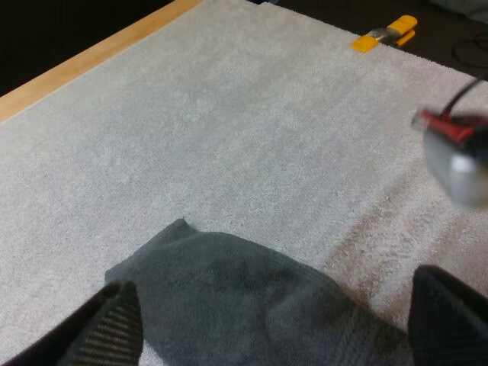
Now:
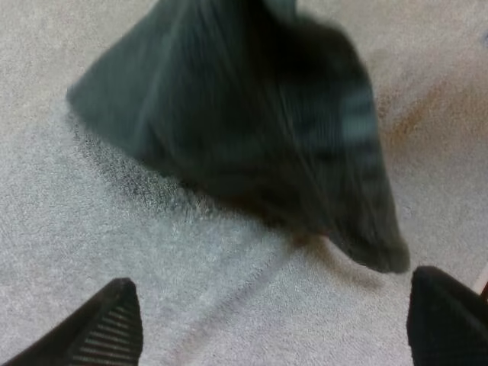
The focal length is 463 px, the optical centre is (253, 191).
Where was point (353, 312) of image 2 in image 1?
out of view
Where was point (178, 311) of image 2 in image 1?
out of view
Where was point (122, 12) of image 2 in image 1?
[180, 145]
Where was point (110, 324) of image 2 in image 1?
on the gripper
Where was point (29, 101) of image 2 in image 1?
[101, 232]
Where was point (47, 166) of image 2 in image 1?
hidden
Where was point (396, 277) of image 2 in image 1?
out of view
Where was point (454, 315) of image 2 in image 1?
on the gripper
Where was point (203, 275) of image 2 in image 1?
out of view
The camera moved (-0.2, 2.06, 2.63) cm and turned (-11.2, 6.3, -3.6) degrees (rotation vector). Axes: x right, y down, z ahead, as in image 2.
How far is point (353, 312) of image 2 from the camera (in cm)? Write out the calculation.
Match in image 1: out of view, so can't triangulate
Estimated depth ≈ 34.9 cm
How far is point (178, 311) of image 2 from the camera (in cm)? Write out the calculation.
Match in image 1: out of view, so can't triangulate
Estimated depth ≈ 33.9 cm
